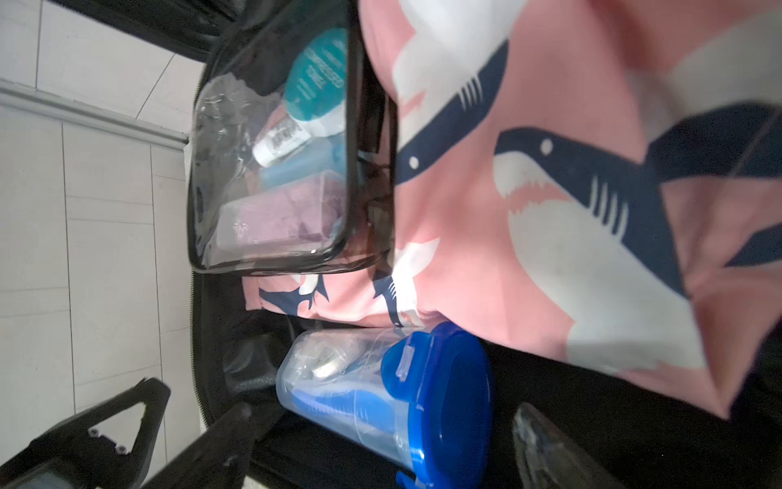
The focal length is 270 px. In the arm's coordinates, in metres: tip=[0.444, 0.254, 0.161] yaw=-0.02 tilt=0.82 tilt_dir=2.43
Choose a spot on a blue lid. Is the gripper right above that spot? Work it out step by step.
Blue lid: at (436, 374)
Spot straight below the gripper: (431, 380)
Error right in the picture ≈ 0.000 m
Error up in the picture ≈ 0.002 m
Picture right, in the arm's axes = (cos(yaw), sin(yaw)) = (cos(-0.02), sin(-0.02)) = (1.000, -0.020)
Picture up, in the arm's axes = (-sin(yaw), cos(yaw)) = (0.020, 1.000)
Move = error right · picture right + error up · picture up = 0.000 · (1.000, -0.020) + 0.002 · (0.020, 1.000) = (0.000, 0.002) m
Goal = tip + move = (0.444, 0.254) + (0.000, 0.002) = (0.444, 0.256) m
Length of the move = √(0.000² + 0.002²) = 0.002 m
Lined up (within 0.02 m)? 0.002 < 0.02, so yes
